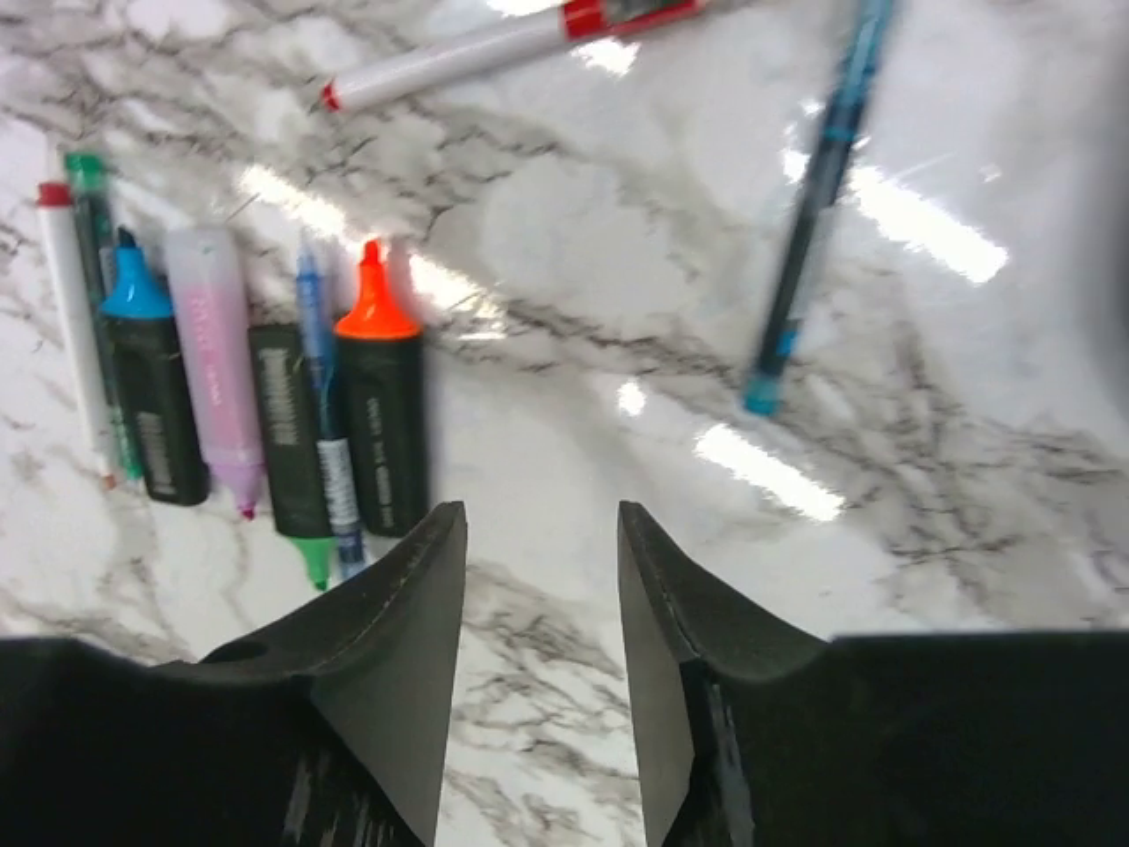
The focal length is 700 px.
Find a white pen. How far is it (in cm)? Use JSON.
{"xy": [57, 212], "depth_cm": 22.1}
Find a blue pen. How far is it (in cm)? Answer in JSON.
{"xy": [801, 272], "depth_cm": 19.0}
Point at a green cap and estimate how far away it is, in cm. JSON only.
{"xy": [314, 551], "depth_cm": 24.7}
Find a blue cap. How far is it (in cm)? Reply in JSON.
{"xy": [138, 299], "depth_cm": 22.3}
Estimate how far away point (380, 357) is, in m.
0.210
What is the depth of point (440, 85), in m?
0.193
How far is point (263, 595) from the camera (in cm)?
27.8
